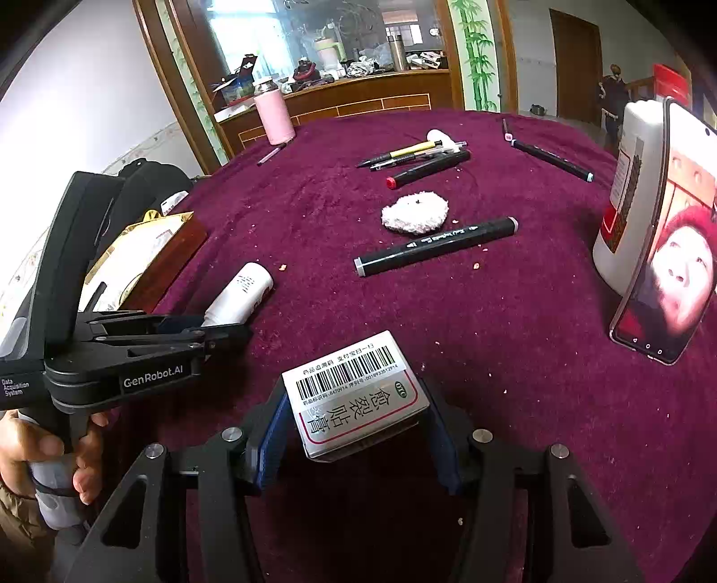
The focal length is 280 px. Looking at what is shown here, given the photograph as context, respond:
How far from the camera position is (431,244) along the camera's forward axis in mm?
203

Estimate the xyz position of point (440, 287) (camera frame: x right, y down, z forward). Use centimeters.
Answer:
(6.2, -1.6, 19.2)

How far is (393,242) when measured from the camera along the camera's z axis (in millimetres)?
233

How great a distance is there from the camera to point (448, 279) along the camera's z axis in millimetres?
195

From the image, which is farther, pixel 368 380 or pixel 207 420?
pixel 207 420

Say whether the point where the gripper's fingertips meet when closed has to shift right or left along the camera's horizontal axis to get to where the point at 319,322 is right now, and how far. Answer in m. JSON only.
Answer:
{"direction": "left", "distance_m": 0.027}

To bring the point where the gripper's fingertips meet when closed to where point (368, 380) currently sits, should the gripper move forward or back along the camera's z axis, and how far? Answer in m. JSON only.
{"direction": "back", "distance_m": 0.033}

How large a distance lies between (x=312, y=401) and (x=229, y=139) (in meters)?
1.650

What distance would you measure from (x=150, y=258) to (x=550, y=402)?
1.407ft

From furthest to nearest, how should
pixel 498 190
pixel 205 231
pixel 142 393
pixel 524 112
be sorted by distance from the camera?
pixel 524 112, pixel 205 231, pixel 498 190, pixel 142 393

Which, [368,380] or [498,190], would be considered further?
[498,190]

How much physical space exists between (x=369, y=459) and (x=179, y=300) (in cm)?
24.9

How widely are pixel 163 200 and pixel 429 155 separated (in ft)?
4.562

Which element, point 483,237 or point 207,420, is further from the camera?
point 483,237

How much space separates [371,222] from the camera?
0.259 m

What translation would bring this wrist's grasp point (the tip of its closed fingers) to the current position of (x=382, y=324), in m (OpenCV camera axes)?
(0.018, -0.026, 0.053)

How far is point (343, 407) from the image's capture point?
9.1 cm

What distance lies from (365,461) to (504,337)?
0.367 ft

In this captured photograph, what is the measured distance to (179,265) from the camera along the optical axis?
29.0cm

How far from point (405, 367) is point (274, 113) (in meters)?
0.659

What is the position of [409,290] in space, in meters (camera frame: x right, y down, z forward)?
(0.039, -0.014, 0.196)

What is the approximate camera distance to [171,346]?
11.4 cm

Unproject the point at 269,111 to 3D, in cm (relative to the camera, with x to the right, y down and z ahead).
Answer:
(-19.8, -46.1, 49.5)

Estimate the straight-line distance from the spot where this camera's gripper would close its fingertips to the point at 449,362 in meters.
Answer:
0.061

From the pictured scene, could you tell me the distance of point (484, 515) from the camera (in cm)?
4.3

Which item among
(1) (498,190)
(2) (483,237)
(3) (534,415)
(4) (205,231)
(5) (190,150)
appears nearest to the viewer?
(3) (534,415)

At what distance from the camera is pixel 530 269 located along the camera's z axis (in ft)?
0.599
